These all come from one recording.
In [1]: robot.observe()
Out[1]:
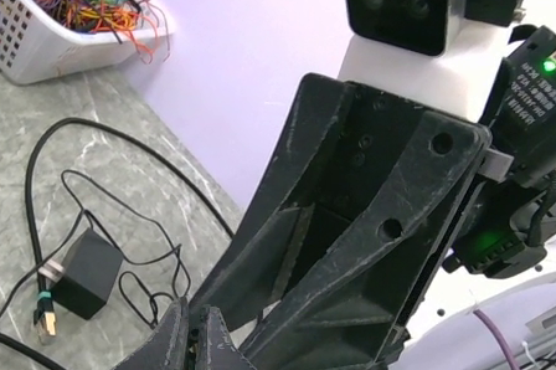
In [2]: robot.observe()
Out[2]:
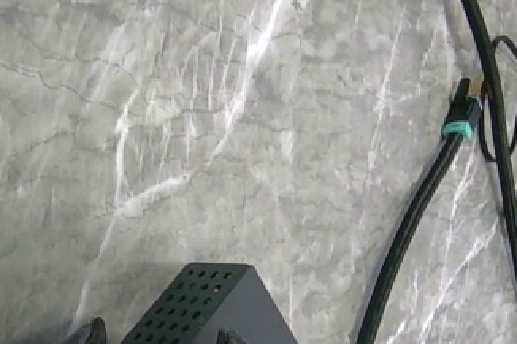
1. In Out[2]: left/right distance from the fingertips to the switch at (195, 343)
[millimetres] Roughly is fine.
right: 9 mm
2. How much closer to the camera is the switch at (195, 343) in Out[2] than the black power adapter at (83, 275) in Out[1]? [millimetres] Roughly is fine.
247 mm
